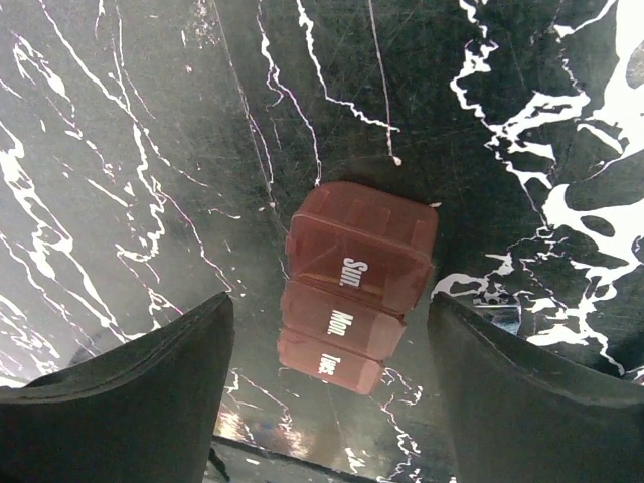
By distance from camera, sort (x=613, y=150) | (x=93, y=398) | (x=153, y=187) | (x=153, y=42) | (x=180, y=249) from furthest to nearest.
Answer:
(x=180, y=249)
(x=153, y=187)
(x=153, y=42)
(x=613, y=150)
(x=93, y=398)

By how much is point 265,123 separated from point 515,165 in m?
0.070

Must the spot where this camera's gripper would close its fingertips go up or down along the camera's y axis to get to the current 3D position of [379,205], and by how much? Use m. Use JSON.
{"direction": "up", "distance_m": 0.031}

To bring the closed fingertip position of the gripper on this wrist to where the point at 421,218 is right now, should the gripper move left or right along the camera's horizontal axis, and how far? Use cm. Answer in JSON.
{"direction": "right", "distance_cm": 2.5}

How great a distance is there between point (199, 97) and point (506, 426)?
0.377 ft

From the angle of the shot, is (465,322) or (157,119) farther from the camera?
(157,119)

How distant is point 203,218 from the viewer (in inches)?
6.55

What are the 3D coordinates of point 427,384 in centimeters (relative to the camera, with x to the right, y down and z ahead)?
(4.7, 6.5, 19.4)

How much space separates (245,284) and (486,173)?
111 mm

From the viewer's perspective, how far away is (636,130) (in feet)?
0.310

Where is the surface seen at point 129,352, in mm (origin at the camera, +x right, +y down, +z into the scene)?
(-41, 24, 93)

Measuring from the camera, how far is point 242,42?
113 mm

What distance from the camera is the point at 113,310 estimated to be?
0.250 m

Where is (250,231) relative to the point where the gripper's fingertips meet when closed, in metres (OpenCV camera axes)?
(-0.029, -0.024, 0.013)

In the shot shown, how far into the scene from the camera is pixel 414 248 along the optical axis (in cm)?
11.4

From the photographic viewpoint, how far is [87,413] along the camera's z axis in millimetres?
61

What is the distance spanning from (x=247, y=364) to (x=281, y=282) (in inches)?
3.33

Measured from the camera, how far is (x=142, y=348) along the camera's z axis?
0.095 m

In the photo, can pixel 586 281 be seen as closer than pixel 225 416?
Yes

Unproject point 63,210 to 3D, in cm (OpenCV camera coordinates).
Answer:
(-11.4, -1.3, 19.5)

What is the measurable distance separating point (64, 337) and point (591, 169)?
328 millimetres

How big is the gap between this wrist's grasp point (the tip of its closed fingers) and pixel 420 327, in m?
0.042

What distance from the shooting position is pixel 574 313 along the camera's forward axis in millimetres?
137

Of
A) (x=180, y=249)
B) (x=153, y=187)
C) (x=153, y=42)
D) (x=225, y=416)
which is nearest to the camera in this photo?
(x=153, y=42)

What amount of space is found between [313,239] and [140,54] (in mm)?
73

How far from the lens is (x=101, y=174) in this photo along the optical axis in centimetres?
16.9

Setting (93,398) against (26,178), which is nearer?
(93,398)
